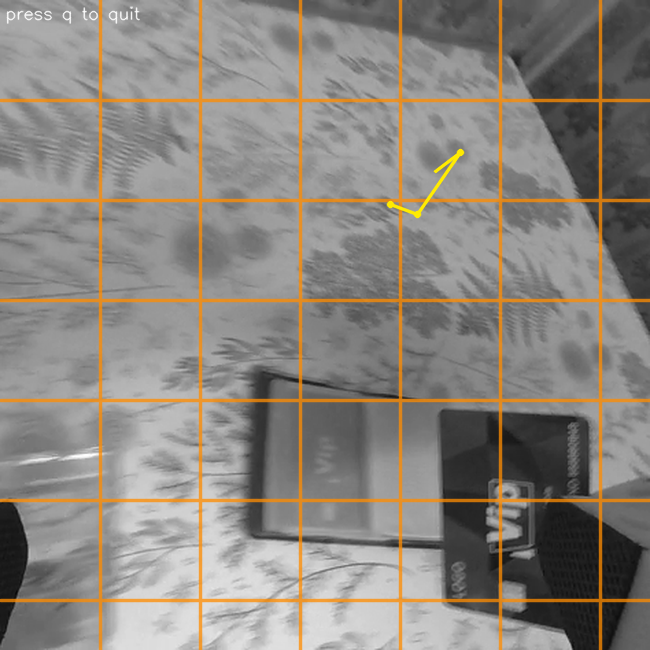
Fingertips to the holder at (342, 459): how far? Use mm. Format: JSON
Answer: {"estimate_mm": 263}
